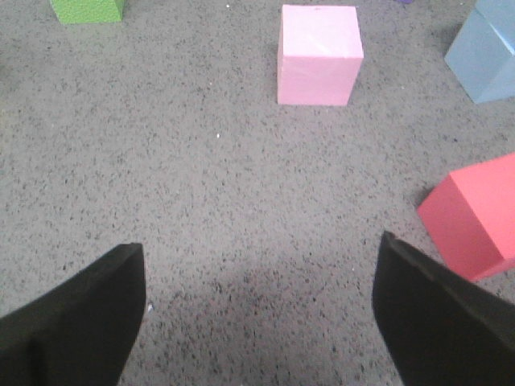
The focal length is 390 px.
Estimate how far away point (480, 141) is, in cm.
33.9
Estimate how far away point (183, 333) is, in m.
0.26
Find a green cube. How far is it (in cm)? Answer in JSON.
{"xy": [79, 14], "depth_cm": 39.3}
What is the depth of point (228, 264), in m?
0.28
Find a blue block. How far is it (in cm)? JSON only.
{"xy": [479, 56], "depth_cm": 34.2}
